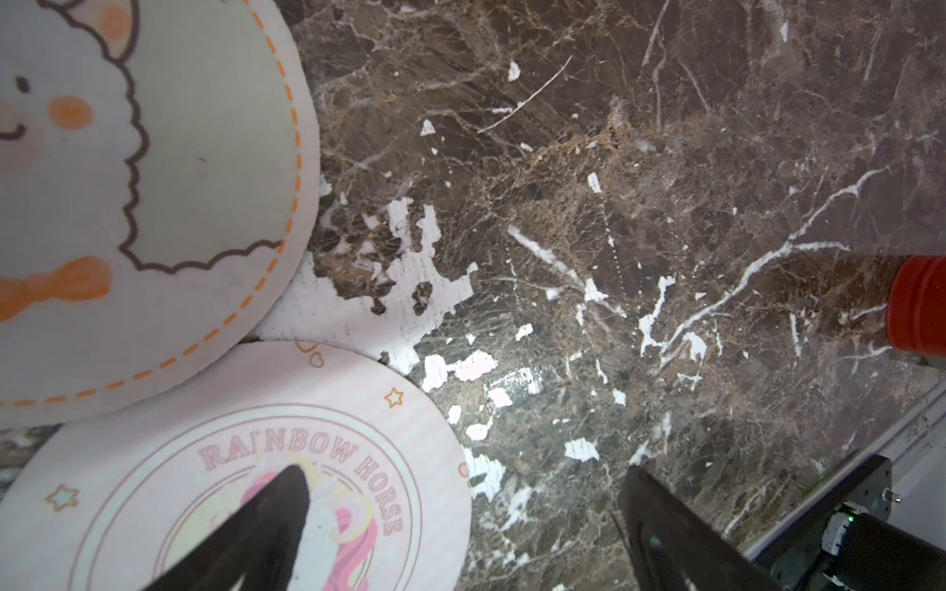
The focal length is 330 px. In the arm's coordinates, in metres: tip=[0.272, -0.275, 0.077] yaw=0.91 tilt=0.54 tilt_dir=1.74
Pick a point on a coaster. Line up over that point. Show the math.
Coaster: at (159, 128)
Spot straight below the gripper: (413, 397)
Error right in the image ≈ -0.087 m
Error up in the image ≈ 0.102 m
Image right, in the arm's axes = (cos(yaw), sin(yaw)) = (cos(0.91), sin(0.91)) = (0.614, 0.790)
Image up, in the arm's axes = (-sin(yaw), cos(yaw)) = (-0.790, 0.614)
Move = error right × image right + error up × image up = -0.087 × (0.614, 0.790) + 0.102 × (-0.790, 0.614) = (-0.134, -0.006) m
Target = tip + move = (0.272, -0.275) + (-0.134, -0.006) = (0.138, -0.281) m
Length of the move = √((-0.134)² + (-0.006)²) = 0.134 m
Lined up to begin with (within 0.02 m)? 0.134 ≥ 0.02, so no
